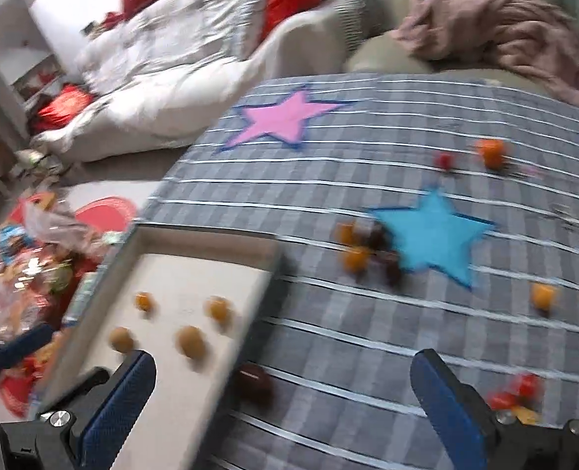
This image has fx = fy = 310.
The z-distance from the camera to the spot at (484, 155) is 29 centimetres.
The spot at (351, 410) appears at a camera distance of 19 centimetres.
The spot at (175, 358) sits 25 centimetres from the camera.
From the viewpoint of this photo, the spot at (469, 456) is 6 centimetres away.
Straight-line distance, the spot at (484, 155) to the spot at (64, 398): 42 centimetres.
